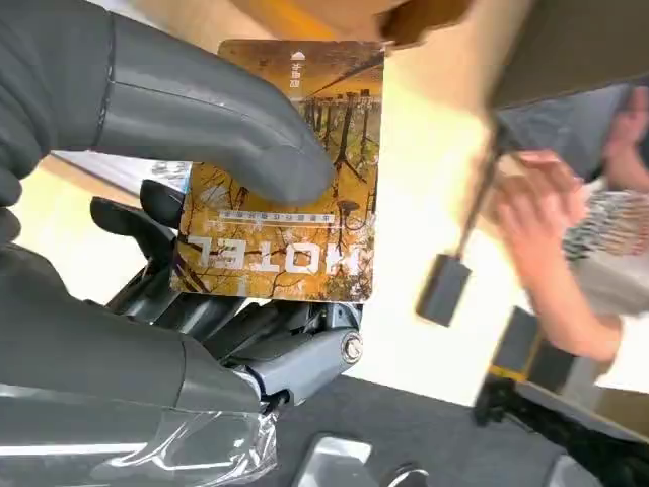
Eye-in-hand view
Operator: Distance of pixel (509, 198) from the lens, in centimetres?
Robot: Estimated at 45.3 centimetres.
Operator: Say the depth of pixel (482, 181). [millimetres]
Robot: 481 millimetres, roughly.
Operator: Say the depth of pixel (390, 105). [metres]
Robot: The camera is 0.374 metres from pixel (390, 105).
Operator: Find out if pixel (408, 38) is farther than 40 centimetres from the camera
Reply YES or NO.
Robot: NO
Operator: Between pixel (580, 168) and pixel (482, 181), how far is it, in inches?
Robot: Around 7.4 inches.
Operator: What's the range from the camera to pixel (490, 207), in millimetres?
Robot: Looks like 494 millimetres.
